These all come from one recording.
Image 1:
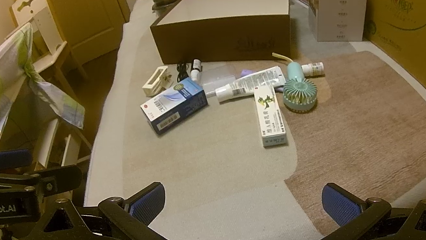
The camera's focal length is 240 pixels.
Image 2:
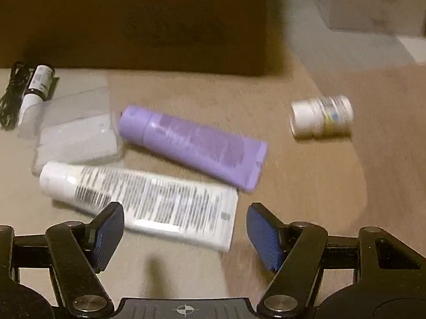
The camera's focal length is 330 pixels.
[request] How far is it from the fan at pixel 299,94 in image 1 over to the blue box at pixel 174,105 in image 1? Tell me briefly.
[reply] It comes to 0.230 m.
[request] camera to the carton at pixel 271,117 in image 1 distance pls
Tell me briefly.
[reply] Somewhere near 0.403 m.
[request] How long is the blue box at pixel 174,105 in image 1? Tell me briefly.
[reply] Roughly 0.119 m at its longest.
